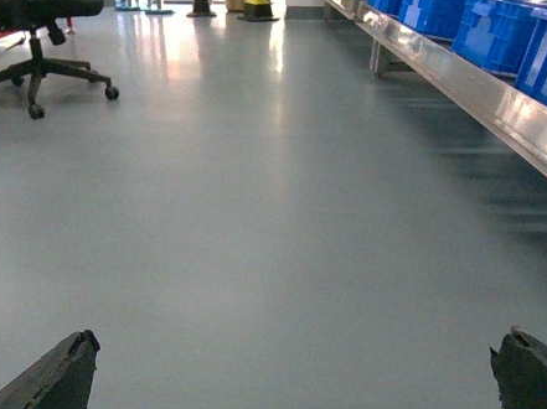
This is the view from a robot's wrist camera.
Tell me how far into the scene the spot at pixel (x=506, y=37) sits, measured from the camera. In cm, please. ~123.1 centimeters
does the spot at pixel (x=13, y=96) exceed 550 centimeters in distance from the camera no
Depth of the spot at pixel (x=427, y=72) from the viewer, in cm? ~154.2 centimeters
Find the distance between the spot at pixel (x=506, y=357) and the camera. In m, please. ~0.097 meters
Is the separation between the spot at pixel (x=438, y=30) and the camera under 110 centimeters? no
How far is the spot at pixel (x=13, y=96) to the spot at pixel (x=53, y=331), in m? ~1.764 meters
